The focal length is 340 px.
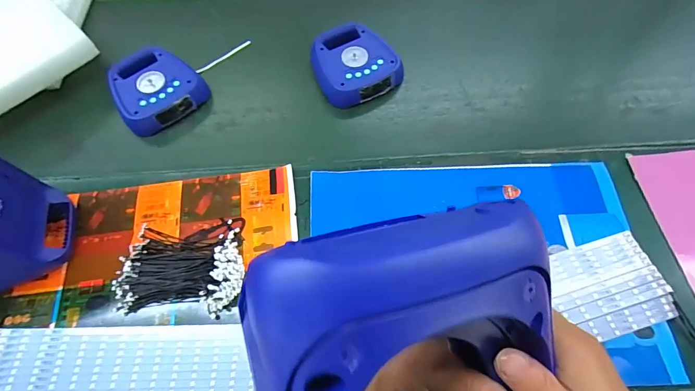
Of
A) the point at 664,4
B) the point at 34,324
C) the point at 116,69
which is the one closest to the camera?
the point at 34,324

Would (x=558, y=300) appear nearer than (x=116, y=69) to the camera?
Yes

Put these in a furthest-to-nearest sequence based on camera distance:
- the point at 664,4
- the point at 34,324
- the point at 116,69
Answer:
the point at 664,4 → the point at 116,69 → the point at 34,324

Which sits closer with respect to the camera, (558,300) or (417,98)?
(558,300)

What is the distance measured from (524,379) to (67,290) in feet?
2.038

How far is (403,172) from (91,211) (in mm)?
527

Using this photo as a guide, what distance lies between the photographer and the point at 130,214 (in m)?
0.572

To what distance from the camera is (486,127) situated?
0.643 meters

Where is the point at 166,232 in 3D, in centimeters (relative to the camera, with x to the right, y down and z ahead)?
(-29.3, 6.0, 55.6)

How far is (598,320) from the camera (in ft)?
1.621

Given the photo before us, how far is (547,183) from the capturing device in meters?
0.580

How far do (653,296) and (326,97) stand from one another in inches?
23.98

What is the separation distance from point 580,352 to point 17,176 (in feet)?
2.180

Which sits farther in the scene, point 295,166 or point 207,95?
point 207,95

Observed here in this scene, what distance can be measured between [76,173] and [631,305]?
91.0 centimetres

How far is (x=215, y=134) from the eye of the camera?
25.20 inches

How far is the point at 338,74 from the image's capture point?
64.4cm

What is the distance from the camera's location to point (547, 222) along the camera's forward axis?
0.566 metres

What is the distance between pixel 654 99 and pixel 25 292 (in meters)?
1.117

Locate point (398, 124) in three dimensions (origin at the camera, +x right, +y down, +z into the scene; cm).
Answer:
(9.3, -12.9, 62.6)

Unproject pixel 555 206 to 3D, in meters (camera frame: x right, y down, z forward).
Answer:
(0.342, 0.018, 0.568)

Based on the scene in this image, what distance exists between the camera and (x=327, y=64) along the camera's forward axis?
25.77 inches

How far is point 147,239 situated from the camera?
0.551 m
